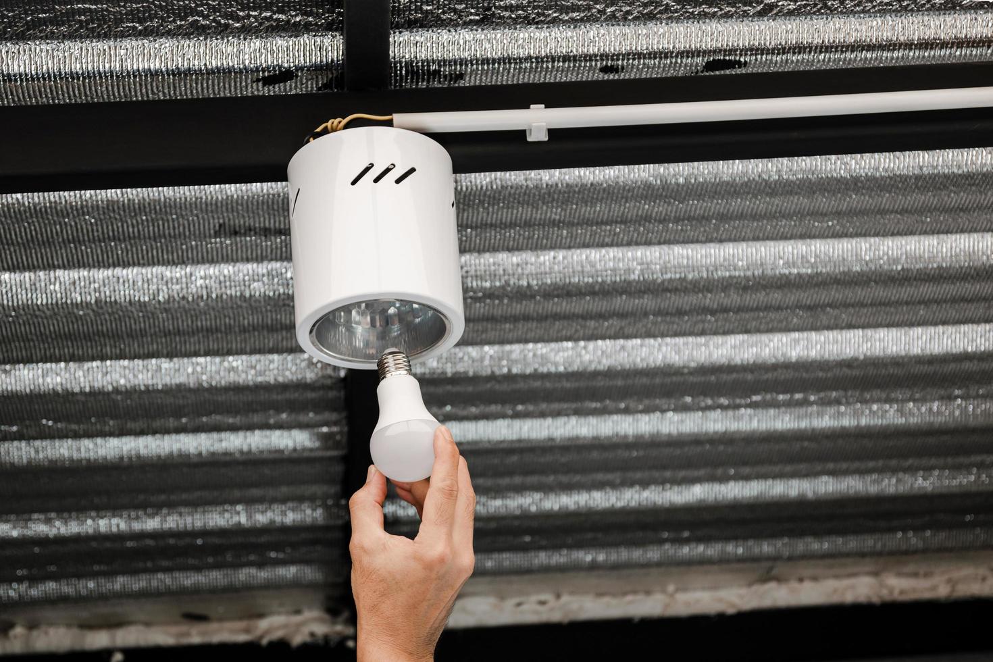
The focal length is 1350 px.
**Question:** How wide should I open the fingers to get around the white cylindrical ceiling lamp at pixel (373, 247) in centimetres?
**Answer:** 13.6

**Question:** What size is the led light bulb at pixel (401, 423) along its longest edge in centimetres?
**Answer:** 10.8

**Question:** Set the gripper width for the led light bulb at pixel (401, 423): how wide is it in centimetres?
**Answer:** 5.0

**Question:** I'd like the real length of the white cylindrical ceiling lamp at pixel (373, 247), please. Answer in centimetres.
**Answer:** 19.8

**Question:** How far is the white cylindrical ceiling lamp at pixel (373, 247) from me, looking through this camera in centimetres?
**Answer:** 109.5

